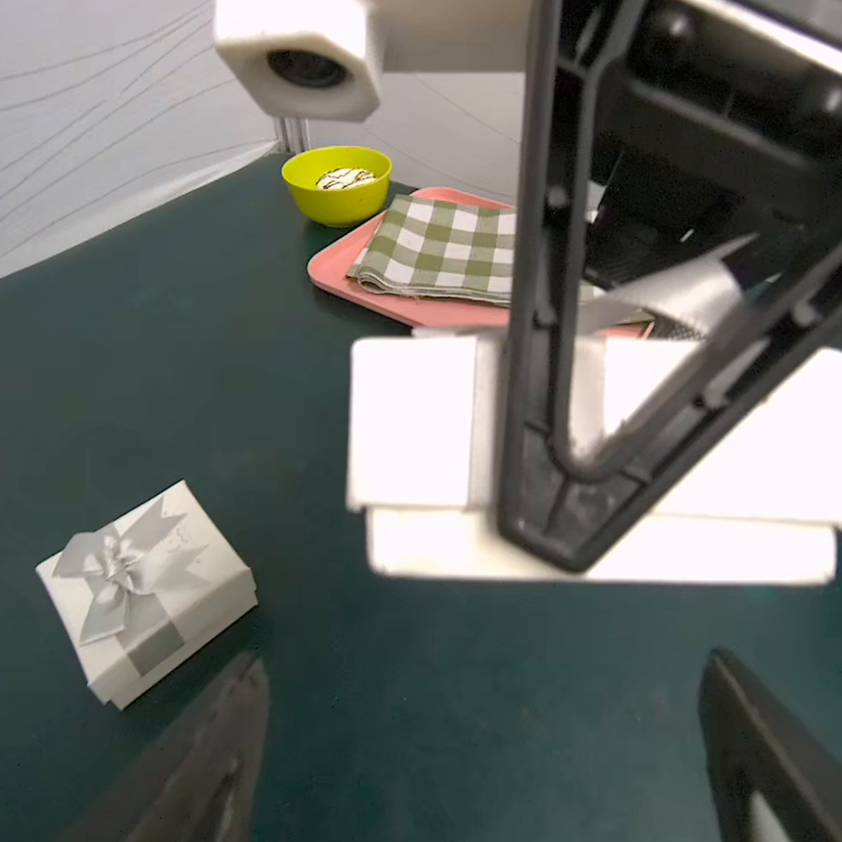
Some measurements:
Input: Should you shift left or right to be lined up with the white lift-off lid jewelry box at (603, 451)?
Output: Hmm, right.
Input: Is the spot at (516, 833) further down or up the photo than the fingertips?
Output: The spot at (516, 833) is further down in the photo.
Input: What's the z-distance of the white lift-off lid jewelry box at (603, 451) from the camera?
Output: Somewhere near 85 mm.
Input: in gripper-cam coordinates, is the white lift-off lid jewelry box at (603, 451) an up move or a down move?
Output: Up, as the camera sees it.
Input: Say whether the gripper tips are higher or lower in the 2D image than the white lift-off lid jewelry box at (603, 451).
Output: The gripper tips are lower in the 2D image.
